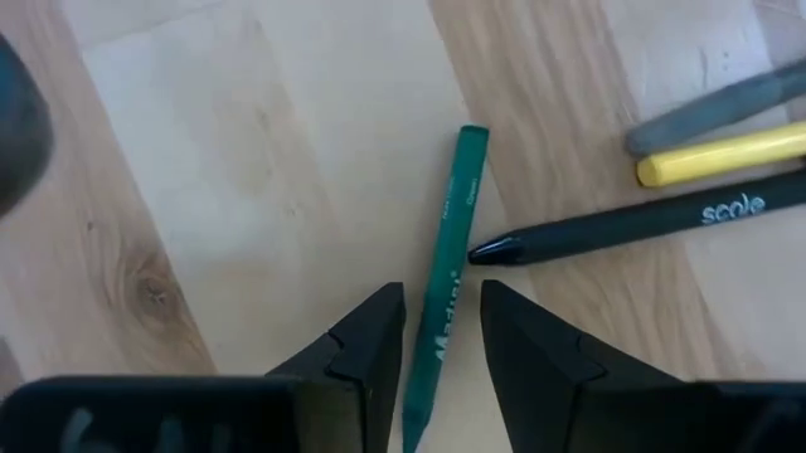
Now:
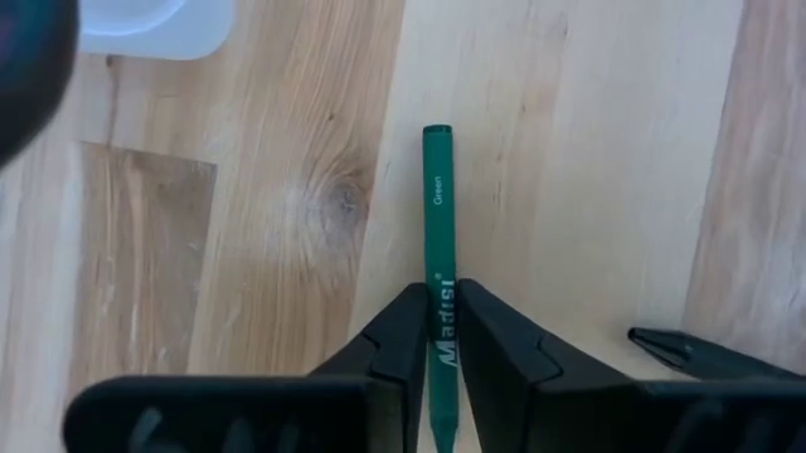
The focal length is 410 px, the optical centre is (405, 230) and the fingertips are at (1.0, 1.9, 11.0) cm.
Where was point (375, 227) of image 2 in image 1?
[195, 302]
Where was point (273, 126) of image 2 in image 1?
[36, 265]
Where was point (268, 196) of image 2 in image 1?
[73, 327]
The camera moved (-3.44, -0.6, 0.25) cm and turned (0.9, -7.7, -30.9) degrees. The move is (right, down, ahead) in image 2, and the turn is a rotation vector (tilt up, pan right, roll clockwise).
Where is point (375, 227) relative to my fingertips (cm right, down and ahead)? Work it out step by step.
Same point in image 1: (195, 302)
Lens distortion: small
With the camera's turn undone = (195, 302) rotated by (-0.9, 7.7, 30.9) degrees = (250, 207)
Parallax in x = 250 − 375 = -125 px
Pixels from centre = 250 − 405 = -155 px
Depth = (focal length × move right − pixels from centre × move ahead) / parallax = (410 × (-3.44) − (-155) × 0.25) / (-125) = (-1410.4 − (-38.75)) / (-125) = -1371.65 / (-125) = 11.0 cm
Right of the camera = (x − centre x) × depth / focal length = (375 − 405) × 11.0 / 410 = -0.8 cm
Down from the camera = (y − centre y) × depth / focal length = (227 − 230) × 11.0 / 410 = -0.1 cm
From the fingertips = (right, down, depth) − fingertips = (-0.8, -0.1, 11.0) − (1.0, 1.9, 11.0) = (-1.8, -2.0, 0.0) cm
Between the fingers? no
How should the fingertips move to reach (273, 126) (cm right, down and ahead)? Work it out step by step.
Same point in image 1: (36, 265)
Lens distortion: small
With the camera's turn undone = (36, 265) rotated by (-0.9, 7.7, 30.9) degrees = (152, 106)
Parallax in x = 152 − 273 = -121 px
Pixels from centre = 152 − 405 = -253 px
Depth = (focal length × move right − pixels from centre × move ahead) / parallax = (410 × (-3.44) − (-253) × 0.25) / (-121) = (-1410.4 − (-63.25)) / (-121) = -1347.15 / (-121) = 11.1 cm
Right of the camera = (x − centre x) × depth / focal length = (273 − 405) × 11.1 / 410 = -3.6 cm
Down from the camera = (y − centre y) × depth / focal length = (126 − 230) × 11.1 / 410 = -2.8 cm
From the fingertips = (right, down, depth) − fingertips = (-3.6, -2.8, 11.1) − (1.0, 1.9, 11.0) = (-4.6, -4.7, 0.1) cm
Between the fingers? no
